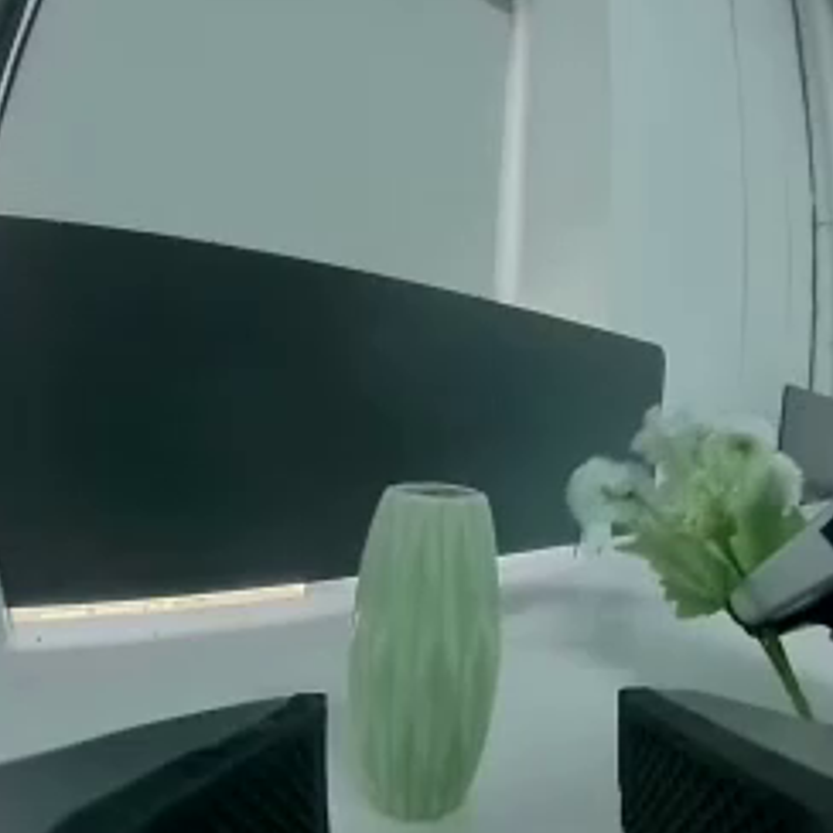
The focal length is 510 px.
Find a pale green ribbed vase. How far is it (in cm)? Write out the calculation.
Position in the image: (428, 582)
Endpoints: (353, 652), (496, 652)
Apparent size = 496 - 353 = 143 px
Physical size ≈ 4.9 cm
Distance = focal length * physical size / apparent size = 510 * 4.9 / 143 = 17.5 cm
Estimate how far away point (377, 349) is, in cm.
37.4
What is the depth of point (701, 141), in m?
0.815
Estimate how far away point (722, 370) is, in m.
0.912
